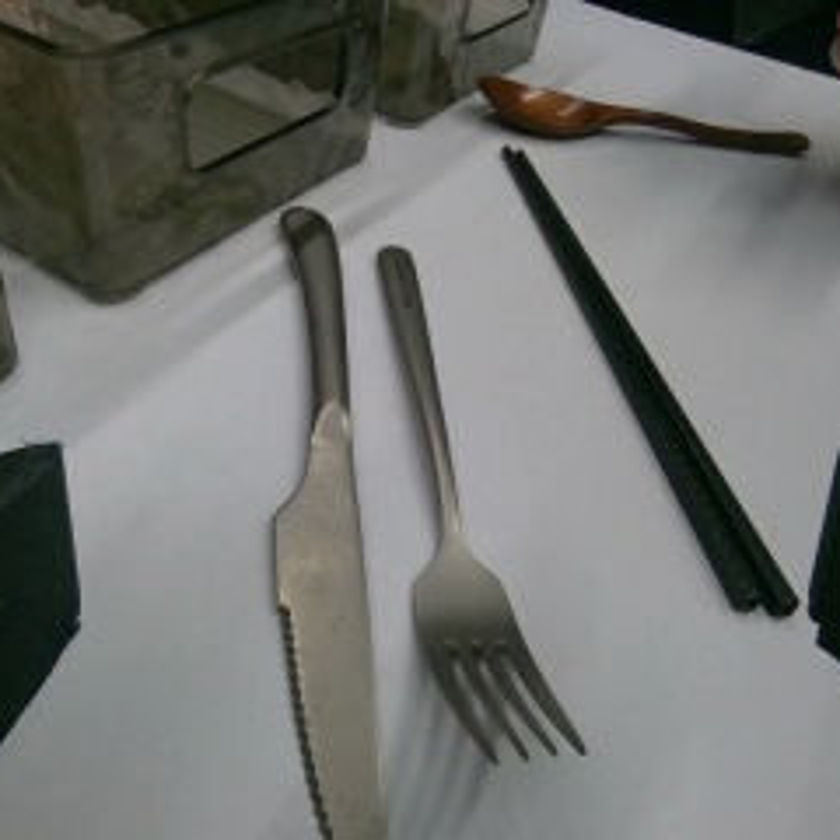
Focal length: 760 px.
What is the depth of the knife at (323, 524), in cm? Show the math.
True span ≈ 2.1 cm
Endpoints: (276, 528), (360, 521)
Span in pixels = √((360 − 276)² + (528 − 521)²) = 84 px
Depth = focal length × true span / span in pixels = 760 × 2.1 / 84 = 19.0 cm
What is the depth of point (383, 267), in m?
0.267
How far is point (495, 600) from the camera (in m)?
0.179
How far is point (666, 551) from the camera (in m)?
0.199
